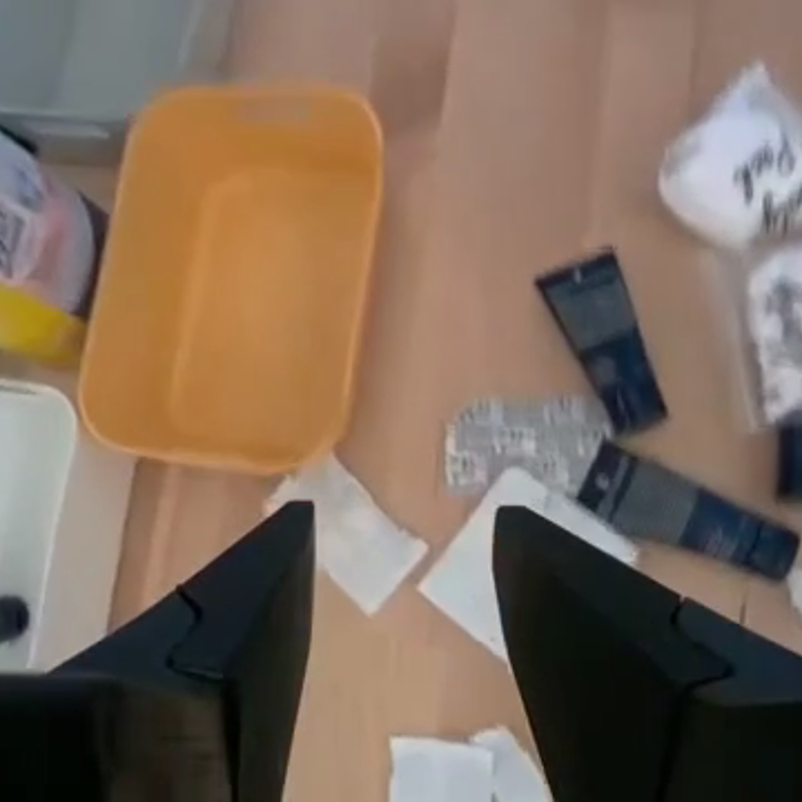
Which side of the small white sachet seen at (370, 553) is the midpoint between the small white sachet seen at (370, 553) and the small dark tube seen at (584, 288), left or right?
=> Right
Suppose the picture is drawn on a screen starting at its bottom row. Which shows up first, the small dark tube seen at (584, 288) or the dark shave-butter tube seen at (658, 509)?
=> The dark shave-butter tube
Wedging a spacer between the small white sachet seen at (370, 553) and the dark shave-butter tube seen at (658, 509), should it be placed just right or left of the small white sachet seen at (370, 553) in the image?
=> Right
Trimming one side off the image so that the dark shave-butter tube seen at (658, 509) is cut out, which side goes, the right or left?
=> Right
Gripper shoves the small dark tube seen at (584, 288) sideways, camera view: which way does it go, right or left?
=> Right
